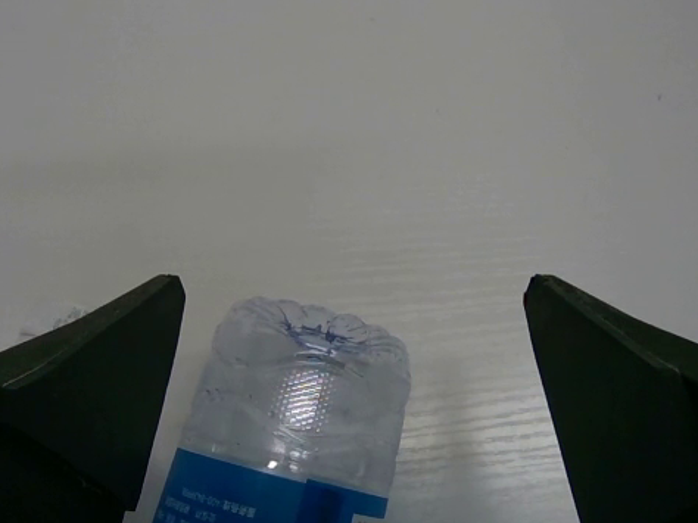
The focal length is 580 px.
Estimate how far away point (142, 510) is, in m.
0.188
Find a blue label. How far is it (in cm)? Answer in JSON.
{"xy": [221, 509], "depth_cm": 13.7}
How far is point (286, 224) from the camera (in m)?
0.233
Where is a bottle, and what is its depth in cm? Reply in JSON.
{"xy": [283, 469], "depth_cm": 14.3}
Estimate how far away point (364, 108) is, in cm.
25.7
